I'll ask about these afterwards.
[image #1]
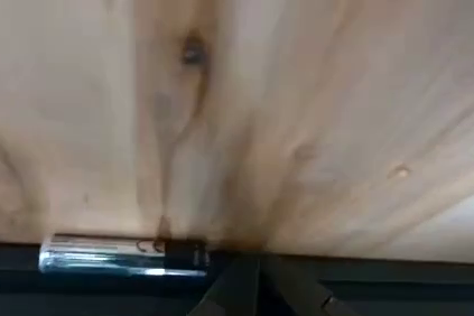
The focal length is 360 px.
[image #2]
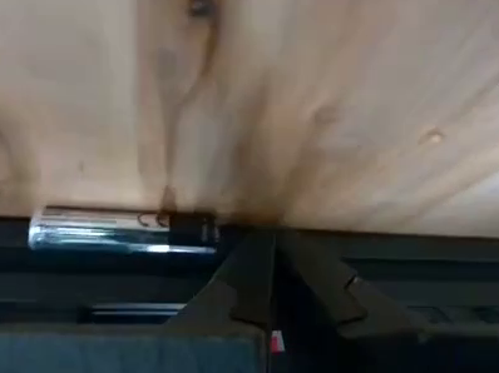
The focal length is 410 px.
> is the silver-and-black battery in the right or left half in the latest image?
Left
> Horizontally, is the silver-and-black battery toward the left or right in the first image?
Left
